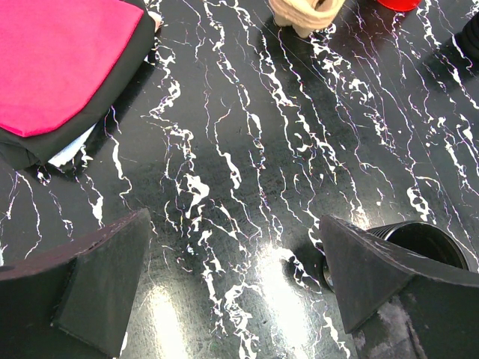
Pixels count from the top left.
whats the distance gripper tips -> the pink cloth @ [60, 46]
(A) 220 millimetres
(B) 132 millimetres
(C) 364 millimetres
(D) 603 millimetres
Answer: C
